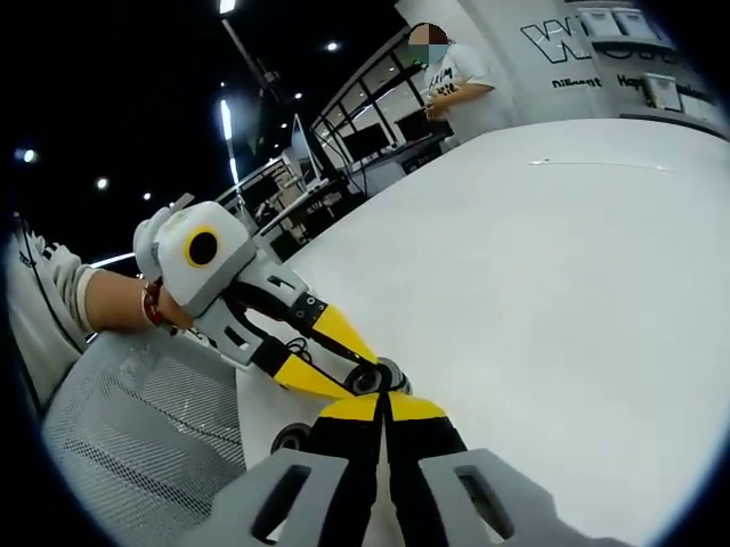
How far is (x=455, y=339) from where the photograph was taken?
0.154 m

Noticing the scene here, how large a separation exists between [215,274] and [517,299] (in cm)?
21.6

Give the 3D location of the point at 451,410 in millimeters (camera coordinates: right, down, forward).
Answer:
(41, 72, 114)

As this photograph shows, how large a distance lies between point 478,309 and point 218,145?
4722 millimetres

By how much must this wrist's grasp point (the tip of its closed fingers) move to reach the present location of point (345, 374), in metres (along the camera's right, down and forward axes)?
(-0.028, 0.012, 0.053)

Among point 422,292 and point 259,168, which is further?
point 259,168

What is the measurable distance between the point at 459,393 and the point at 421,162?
7.551 feet

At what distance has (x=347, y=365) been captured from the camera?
0.611ft

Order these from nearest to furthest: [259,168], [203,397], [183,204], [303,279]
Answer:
[203,397] → [303,279] → [183,204] → [259,168]

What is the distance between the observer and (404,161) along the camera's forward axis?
197.8 centimetres

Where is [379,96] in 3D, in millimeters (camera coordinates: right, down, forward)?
(63, -3218, 3331)

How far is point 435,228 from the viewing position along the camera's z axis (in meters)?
0.311

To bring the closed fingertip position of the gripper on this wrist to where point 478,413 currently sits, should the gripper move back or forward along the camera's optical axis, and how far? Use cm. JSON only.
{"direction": "back", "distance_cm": 2.1}

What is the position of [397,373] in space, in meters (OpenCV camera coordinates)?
(0.013, 0.054, 0.132)

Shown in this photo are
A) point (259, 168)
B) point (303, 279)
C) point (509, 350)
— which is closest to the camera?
point (509, 350)

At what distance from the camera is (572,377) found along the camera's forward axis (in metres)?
0.086

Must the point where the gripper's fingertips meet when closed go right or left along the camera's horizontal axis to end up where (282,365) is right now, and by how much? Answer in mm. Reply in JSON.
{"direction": "left", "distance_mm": 60}

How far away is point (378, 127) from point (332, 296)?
2934 millimetres

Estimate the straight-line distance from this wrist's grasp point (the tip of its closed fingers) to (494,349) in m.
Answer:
0.071

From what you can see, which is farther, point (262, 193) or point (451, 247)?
point (262, 193)

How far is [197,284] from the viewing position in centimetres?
13.5

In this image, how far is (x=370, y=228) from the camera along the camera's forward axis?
0.454 m

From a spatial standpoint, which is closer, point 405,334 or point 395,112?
point 405,334

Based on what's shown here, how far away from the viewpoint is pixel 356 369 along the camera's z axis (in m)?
0.146

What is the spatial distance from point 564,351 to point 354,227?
1.554ft

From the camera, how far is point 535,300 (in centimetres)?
13.9

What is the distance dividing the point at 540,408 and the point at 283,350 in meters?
0.147
